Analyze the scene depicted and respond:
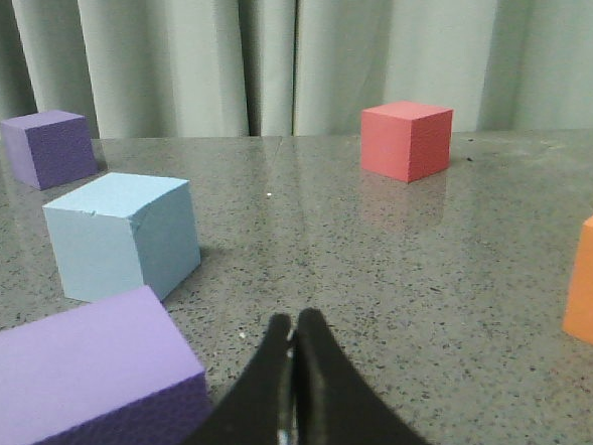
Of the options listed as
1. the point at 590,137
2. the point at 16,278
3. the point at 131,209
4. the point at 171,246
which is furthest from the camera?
the point at 590,137

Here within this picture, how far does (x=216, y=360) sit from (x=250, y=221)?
161 mm

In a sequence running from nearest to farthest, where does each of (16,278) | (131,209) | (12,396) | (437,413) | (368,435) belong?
1. (368,435)
2. (12,396)
3. (437,413)
4. (131,209)
5. (16,278)

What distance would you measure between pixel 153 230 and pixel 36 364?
13.2 cm

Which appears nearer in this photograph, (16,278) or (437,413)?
(437,413)

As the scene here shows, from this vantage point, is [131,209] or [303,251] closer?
[131,209]

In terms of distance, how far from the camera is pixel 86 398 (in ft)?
0.472

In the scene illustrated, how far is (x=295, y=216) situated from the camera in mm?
400

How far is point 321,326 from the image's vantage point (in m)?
0.104

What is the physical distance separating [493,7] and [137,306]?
1.780 feet

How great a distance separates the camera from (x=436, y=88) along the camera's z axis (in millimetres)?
617

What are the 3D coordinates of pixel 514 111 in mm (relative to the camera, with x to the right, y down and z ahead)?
(278, -142, 635)

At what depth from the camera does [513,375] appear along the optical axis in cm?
23.1

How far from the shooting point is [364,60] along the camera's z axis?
616 millimetres

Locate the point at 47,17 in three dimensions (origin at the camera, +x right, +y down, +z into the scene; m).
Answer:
(-0.307, -0.253, 0.612)

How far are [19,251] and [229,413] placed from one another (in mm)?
346

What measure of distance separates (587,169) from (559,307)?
258mm

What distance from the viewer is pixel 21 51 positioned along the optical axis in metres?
0.648

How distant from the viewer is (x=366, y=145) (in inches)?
19.10

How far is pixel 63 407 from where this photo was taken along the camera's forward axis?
5.55 inches

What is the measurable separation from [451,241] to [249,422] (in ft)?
1.000

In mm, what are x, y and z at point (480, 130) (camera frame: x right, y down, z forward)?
(231, -115, 622)

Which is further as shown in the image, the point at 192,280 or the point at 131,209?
the point at 192,280
